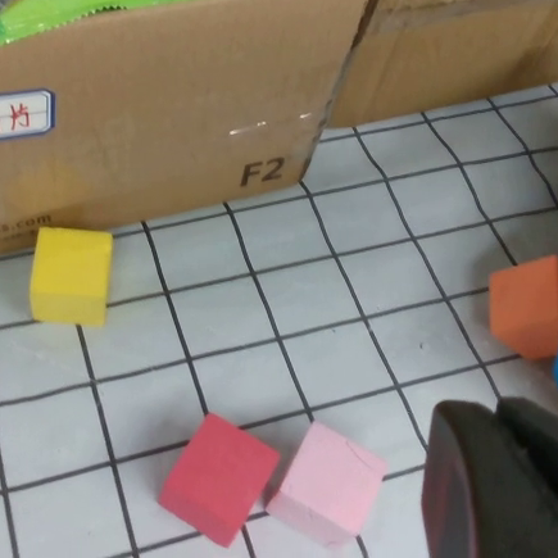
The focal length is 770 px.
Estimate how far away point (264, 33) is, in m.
0.325
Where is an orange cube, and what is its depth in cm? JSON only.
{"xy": [530, 294], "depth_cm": 38.3}
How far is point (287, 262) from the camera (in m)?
0.421
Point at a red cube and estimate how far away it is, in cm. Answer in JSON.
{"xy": [222, 473], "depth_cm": 31.9}
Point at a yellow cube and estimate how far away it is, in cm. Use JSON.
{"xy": [71, 262], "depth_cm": 36.6}
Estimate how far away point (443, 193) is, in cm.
45.8
